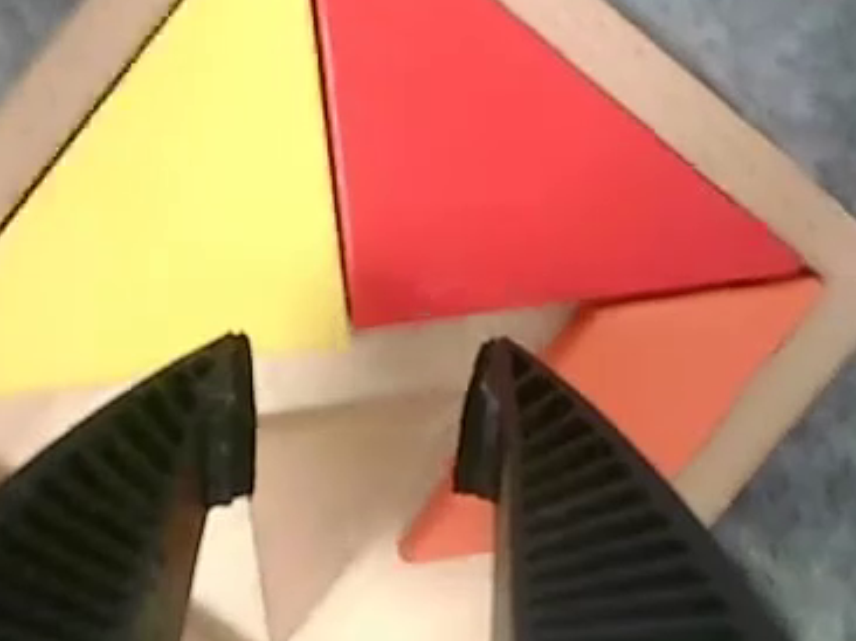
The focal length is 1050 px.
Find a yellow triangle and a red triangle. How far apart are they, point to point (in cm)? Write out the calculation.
Yellow triangle: pixel (181, 225), depth ≈ 14.6 cm
Red triangle: pixel (501, 185), depth ≈ 15.1 cm
Gap in the image plane ≈ 4.5 cm
Depth gap = 15.1 − 14.6 = 0.5 cm
Straight-line distance = √(gap in the image plane² + depth gap²) = √(4.5² + 0.5²) = 4.5 cm
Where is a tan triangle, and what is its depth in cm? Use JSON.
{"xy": [335, 471], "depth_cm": 15.8}
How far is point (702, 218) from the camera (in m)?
0.155
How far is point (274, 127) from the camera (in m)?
0.146
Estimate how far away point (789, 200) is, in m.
0.156
